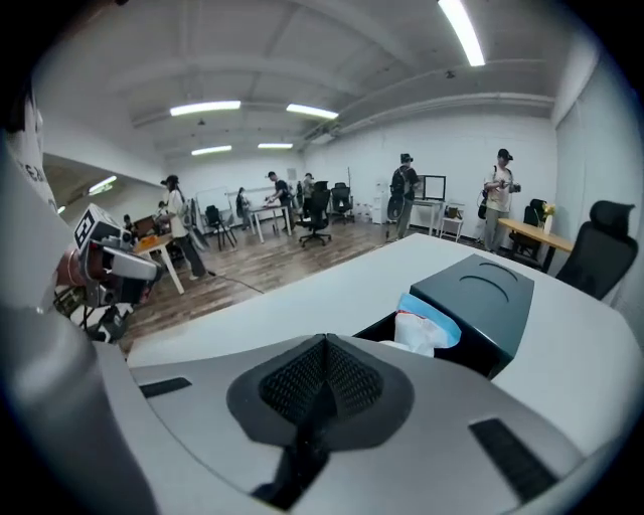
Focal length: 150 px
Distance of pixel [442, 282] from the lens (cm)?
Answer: That's 21.2 cm.
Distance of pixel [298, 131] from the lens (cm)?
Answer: That's 442.6 cm.
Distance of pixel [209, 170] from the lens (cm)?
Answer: That's 430.6 cm.
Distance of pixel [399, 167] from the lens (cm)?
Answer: That's 219.7 cm.
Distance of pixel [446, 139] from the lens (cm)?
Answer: That's 212.2 cm.
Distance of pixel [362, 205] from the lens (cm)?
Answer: That's 439.0 cm.
